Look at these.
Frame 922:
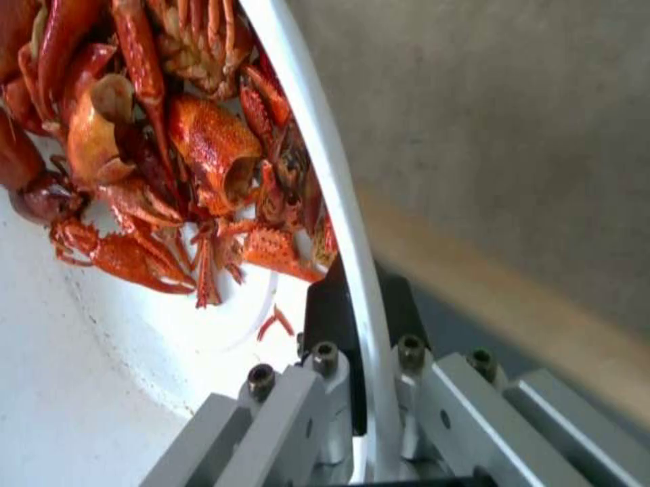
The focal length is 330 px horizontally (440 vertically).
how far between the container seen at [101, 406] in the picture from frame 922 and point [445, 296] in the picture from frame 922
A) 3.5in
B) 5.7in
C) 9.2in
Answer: C)
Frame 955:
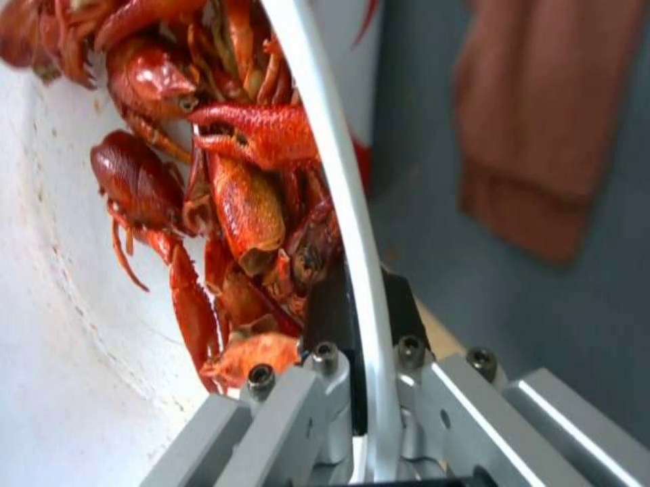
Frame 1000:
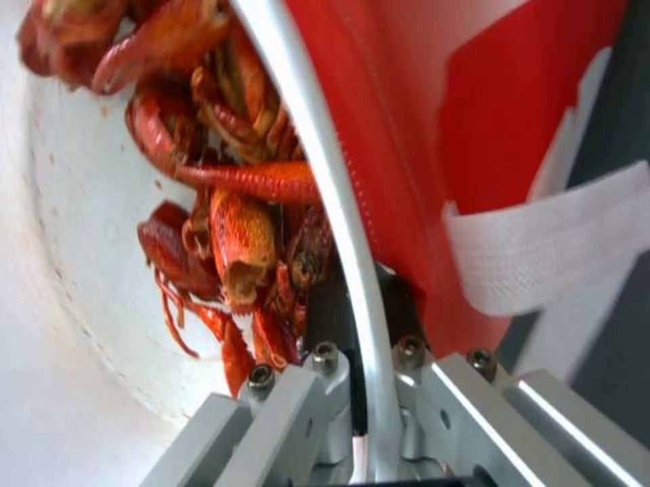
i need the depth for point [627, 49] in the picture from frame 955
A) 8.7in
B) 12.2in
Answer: A)
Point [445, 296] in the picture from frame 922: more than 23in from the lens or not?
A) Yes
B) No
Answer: B)
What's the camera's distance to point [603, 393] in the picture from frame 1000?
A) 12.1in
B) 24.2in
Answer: A)
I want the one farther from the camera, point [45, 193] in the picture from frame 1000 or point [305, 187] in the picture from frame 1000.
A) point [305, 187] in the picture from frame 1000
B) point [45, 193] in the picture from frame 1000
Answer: B)
